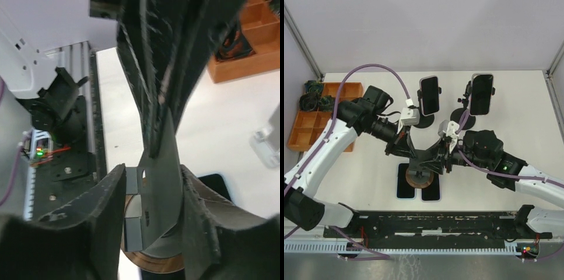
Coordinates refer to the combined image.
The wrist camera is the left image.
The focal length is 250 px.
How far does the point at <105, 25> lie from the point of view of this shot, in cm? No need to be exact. 67 cm.
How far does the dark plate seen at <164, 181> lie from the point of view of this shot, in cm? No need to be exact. 14 cm.
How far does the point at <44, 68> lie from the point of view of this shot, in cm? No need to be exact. 37 cm.
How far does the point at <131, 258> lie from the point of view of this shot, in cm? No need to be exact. 23 cm.
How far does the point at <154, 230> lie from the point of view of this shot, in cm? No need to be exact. 16 cm.
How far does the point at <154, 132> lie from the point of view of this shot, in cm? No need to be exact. 14 cm.
